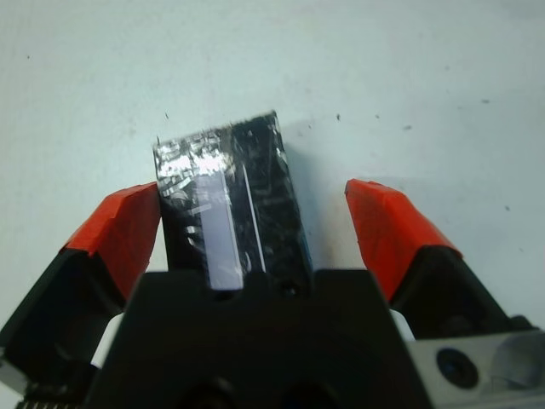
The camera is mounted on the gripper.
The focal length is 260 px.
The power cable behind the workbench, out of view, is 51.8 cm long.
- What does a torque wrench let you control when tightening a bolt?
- It lets you control how much turning force is applied to the bolt.
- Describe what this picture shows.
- A gripper with red-tipped fingers is positioned around a shiny black box-like object on a pale surface.
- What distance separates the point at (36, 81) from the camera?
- 168 mm
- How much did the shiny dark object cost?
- The photo can't show what it cost, so I can't tell.
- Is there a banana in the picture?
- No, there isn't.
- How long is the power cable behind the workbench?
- The power cable is 51.8 cm long.
